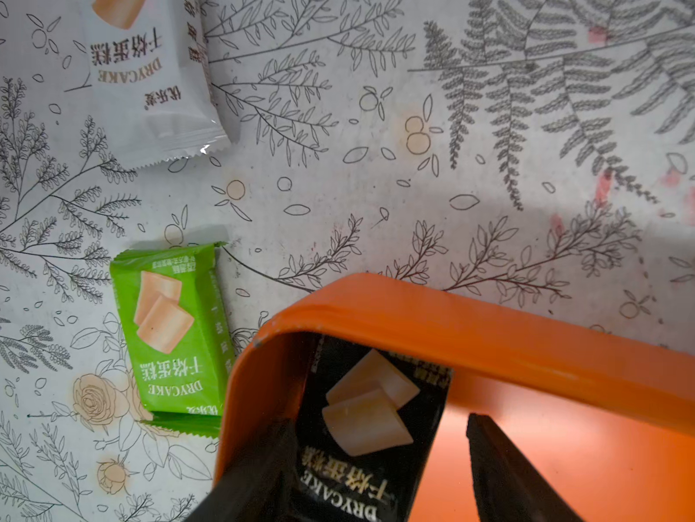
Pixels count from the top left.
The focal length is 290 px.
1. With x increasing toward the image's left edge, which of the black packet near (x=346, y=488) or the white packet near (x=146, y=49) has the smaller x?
the black packet
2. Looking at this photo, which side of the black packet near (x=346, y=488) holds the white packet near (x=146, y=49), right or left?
left
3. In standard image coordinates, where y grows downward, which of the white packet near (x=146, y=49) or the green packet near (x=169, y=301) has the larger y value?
the green packet
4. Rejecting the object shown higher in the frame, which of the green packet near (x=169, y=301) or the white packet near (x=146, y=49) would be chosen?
the green packet
